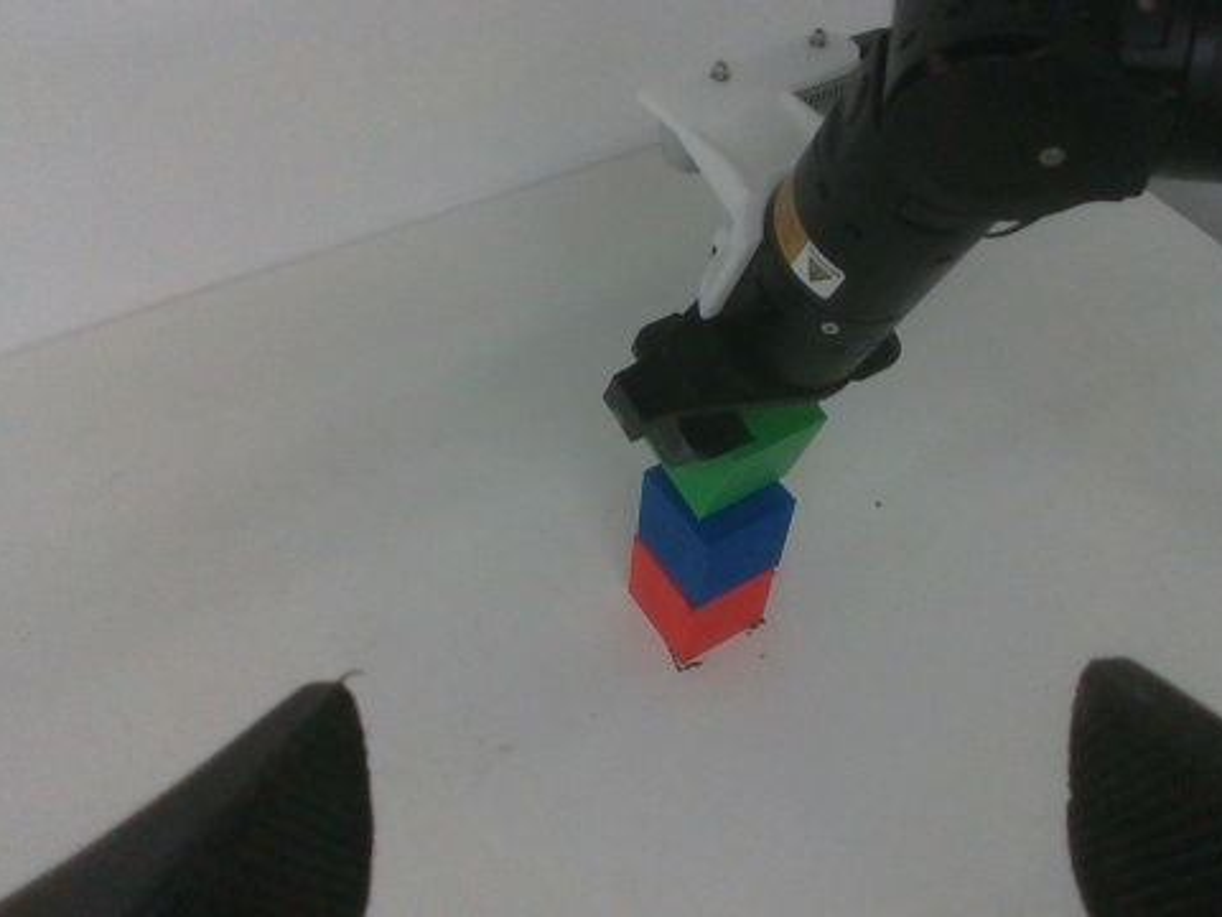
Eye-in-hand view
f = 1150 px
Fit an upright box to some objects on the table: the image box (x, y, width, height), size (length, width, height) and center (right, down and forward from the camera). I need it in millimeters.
- red block: [629, 540, 147, 122], [68, 33, 46], [40, 77, 562] mm

